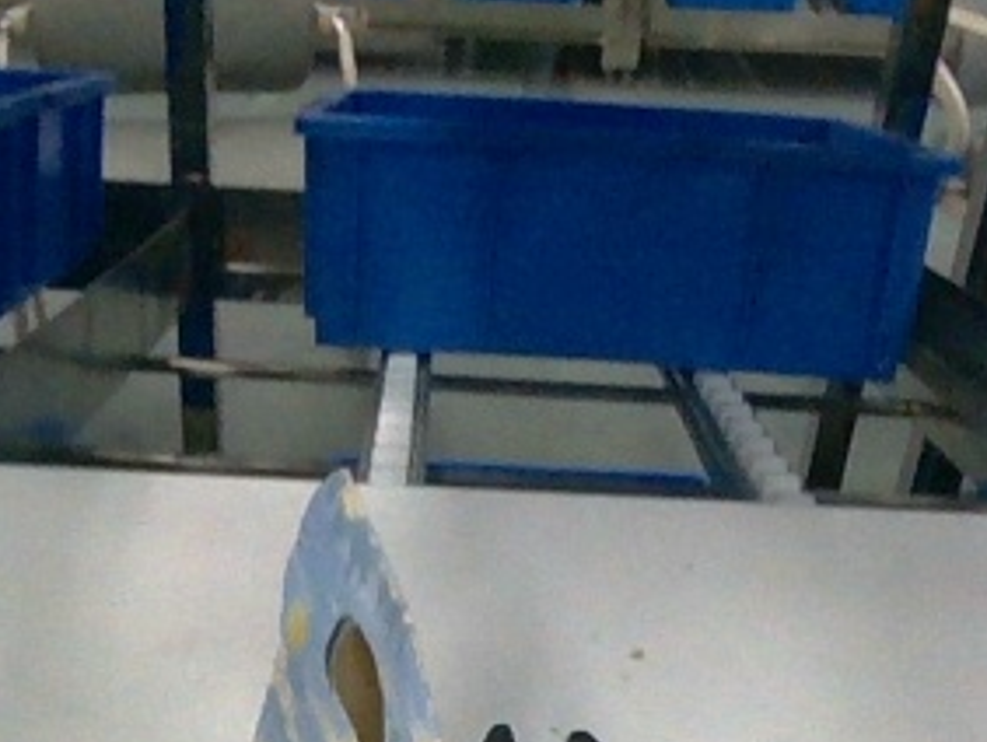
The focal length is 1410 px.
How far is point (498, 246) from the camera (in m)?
1.01
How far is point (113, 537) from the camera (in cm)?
59.7
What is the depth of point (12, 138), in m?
1.02
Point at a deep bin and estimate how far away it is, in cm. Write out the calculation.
Pixel: (684, 239)
Endpoints: (310, 214), (921, 253)
Apparent size = √((921 - 310)² + (253 - 214)²) = 612 px
Physical size ≈ 43.7 cm
Depth = focal length × physical size / apparent size = 1410 × 43.7 / 612 = 100.7 cm
